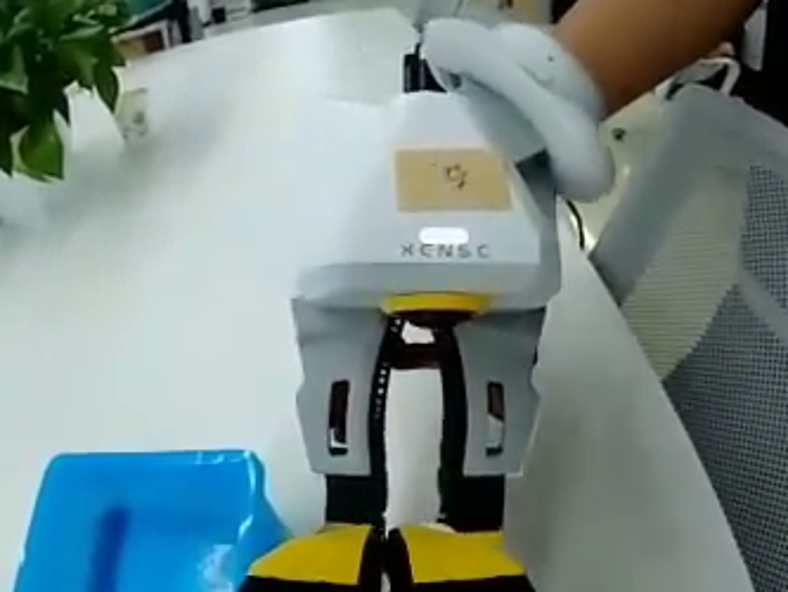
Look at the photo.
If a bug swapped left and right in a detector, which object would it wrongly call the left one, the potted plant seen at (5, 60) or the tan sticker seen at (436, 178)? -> the tan sticker
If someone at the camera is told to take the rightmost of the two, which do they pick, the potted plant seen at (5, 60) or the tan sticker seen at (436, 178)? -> the tan sticker
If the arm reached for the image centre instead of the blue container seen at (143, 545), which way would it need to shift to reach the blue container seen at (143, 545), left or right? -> left
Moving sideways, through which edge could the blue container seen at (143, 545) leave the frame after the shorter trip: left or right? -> left
